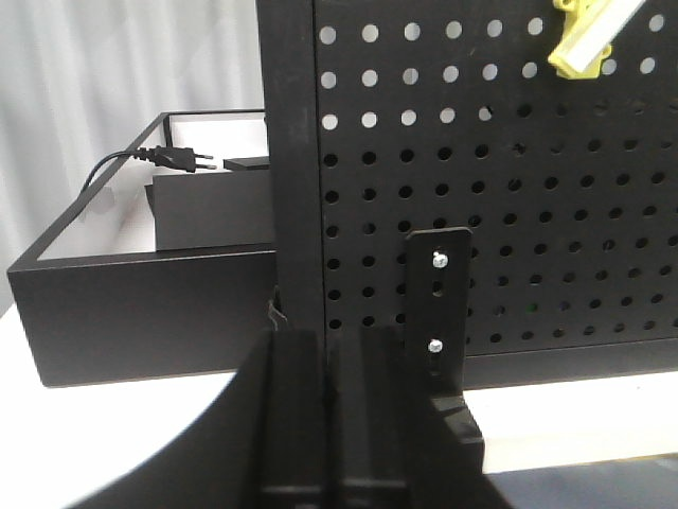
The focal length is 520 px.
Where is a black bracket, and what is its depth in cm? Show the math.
Position in the image: (439, 253)
Endpoints: (406, 311), (466, 311)
Apparent size = 466 - 406 = 60 px
Actual size ≈ 2.9 cm
Depth = focal length × actual size / apparent size = 520 × 2.9 / 60 = 25.1 cm
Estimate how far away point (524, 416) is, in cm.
25.6
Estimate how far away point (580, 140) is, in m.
0.218
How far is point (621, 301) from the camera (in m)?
0.255
